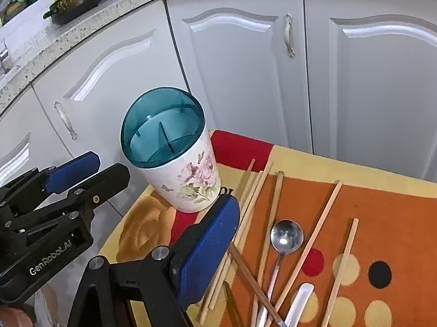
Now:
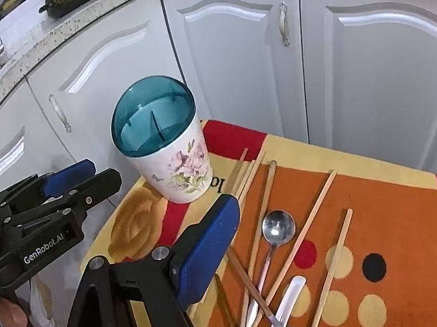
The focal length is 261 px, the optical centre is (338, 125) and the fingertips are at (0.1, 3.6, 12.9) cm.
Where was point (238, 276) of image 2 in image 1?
[247, 283]
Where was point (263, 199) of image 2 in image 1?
[271, 208]
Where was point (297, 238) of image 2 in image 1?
[304, 246]
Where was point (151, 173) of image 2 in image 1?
[161, 184]
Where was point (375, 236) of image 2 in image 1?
[380, 244]
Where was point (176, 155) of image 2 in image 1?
[187, 166]
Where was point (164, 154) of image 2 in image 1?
[174, 166]
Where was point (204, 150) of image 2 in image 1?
[213, 161]
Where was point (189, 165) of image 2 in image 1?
[199, 176]
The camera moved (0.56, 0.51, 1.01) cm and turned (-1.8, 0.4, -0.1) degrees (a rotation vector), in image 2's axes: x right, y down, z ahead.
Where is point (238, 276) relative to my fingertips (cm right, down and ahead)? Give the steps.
Match in image 1: (247, 283)
Lens distortion: too large to triangulate
Depth: about 24.0 cm
Right of the camera: about -11.1 cm
Down from the camera: about 16.8 cm
Offset = (right, down, depth) - fingertips = (-11.1, 16.8, 24.0) - (0.1, 3.6, 12.9) = (-11.2, 13.2, 11.1) cm
Between the fingers? no
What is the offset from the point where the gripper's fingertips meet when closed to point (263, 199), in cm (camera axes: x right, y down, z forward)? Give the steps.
Match in image 1: (271, 208)
Lens distortion: small
With the camera's turn undone = (271, 208) rotated by (1.8, -0.4, 0.1) degrees = (270, 199)
Disparity in x = 270 - 263 = 7 px, too small to triangulate
Depth: about 31.2 cm
Right of the camera: about -9.5 cm
Down from the camera: about 9.3 cm
Offset = (right, down, depth) - fingertips = (-9.5, 9.3, 31.2) - (0.1, 3.6, 12.9) = (-9.6, 5.7, 18.3) cm
Between the fingers? no
